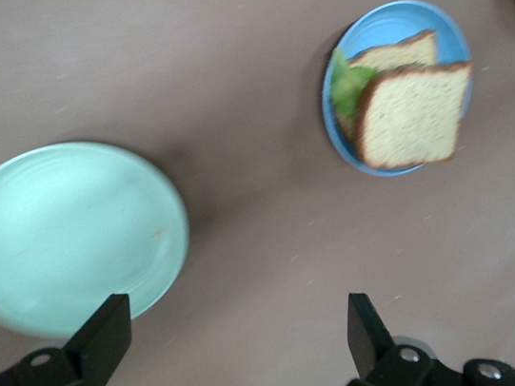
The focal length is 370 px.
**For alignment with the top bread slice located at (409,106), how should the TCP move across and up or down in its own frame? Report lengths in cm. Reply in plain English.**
The sideways and vertical offset from the gripper's axis to the top bread slice located at (409,106) is 15.6 centimeters right and 10.0 centimeters up.

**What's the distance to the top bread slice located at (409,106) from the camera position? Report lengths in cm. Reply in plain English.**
I'd say 36.8 centimeters.

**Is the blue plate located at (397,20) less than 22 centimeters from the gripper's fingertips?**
No.

